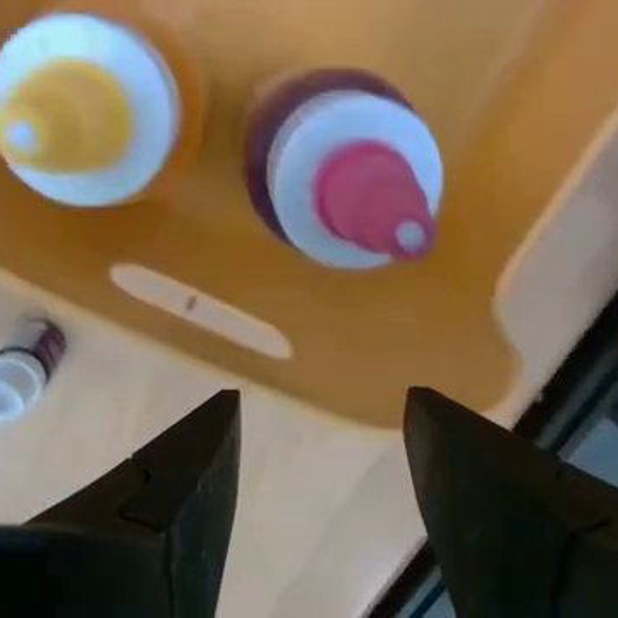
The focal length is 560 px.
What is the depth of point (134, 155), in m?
0.106
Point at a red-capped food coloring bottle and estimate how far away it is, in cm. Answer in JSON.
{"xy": [340, 145], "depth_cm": 9.7}
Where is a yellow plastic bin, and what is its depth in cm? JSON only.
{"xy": [519, 71], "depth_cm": 17.8}
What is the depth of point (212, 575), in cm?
8.1
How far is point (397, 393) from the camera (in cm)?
14.8
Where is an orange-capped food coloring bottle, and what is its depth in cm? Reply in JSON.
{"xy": [96, 84], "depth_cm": 10.1}
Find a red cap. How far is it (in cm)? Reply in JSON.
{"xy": [371, 196], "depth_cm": 9.3}
